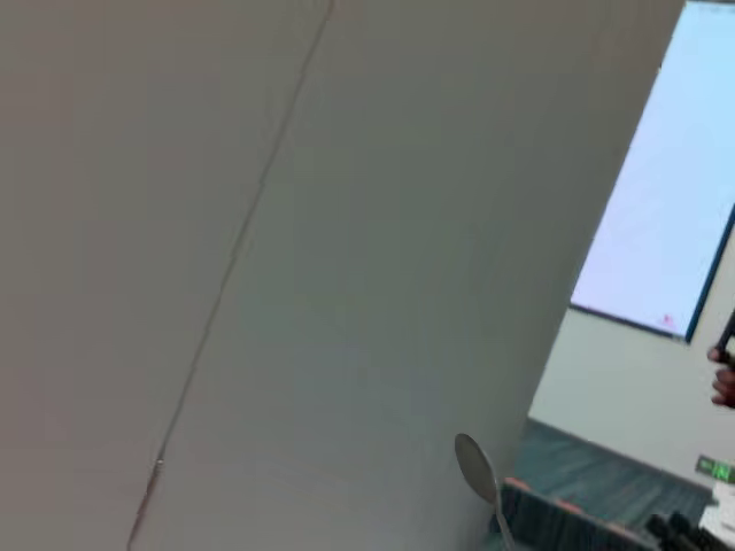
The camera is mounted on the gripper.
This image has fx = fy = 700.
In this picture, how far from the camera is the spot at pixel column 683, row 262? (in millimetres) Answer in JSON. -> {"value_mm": 3224}
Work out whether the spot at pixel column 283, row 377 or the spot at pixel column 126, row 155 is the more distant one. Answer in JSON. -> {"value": "spot at pixel column 283, row 377"}
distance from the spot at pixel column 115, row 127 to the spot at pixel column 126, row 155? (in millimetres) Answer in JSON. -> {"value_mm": 16}
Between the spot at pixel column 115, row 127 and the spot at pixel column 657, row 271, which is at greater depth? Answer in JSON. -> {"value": "spot at pixel column 657, row 271"}
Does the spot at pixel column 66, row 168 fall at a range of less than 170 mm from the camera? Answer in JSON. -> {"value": false}
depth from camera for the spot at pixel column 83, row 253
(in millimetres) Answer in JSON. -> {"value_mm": 323}
